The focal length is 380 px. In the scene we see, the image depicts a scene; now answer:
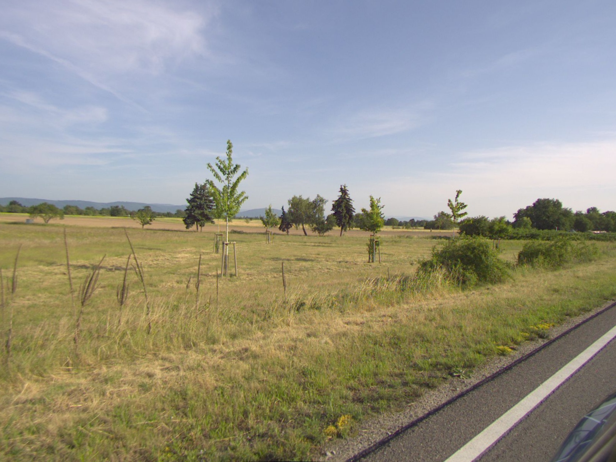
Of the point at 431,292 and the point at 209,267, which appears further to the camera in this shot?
the point at 209,267

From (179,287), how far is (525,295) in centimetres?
1013

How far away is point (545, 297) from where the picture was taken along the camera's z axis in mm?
9156

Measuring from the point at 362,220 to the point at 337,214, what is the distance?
48.7 metres

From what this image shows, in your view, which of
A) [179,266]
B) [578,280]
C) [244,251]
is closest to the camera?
[578,280]

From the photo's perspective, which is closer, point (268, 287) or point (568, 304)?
point (568, 304)

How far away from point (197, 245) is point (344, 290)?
71.1 ft

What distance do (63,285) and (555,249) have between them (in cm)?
2363

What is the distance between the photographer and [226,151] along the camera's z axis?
16424 millimetres

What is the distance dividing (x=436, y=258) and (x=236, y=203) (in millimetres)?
8666

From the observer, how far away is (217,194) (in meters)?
15.8

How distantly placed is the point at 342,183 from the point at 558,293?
63090 millimetres

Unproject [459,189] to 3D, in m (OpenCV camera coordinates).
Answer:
(12.03, -3.22, 31.00)

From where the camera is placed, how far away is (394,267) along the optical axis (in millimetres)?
20727

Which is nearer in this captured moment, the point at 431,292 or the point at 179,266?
the point at 431,292

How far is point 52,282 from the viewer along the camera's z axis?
517 inches

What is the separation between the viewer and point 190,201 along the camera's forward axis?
7596 centimetres

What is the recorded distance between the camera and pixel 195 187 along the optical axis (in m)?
76.2

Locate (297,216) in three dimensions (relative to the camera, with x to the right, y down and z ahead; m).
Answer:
(-2.04, -2.62, 71.66)

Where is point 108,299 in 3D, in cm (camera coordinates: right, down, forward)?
(-585, 192, 1093)

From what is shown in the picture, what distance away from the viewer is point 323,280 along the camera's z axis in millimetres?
15596

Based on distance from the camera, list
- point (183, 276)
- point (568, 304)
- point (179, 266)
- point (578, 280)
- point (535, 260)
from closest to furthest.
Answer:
point (568, 304)
point (578, 280)
point (183, 276)
point (179, 266)
point (535, 260)

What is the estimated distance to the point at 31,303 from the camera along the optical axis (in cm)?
998
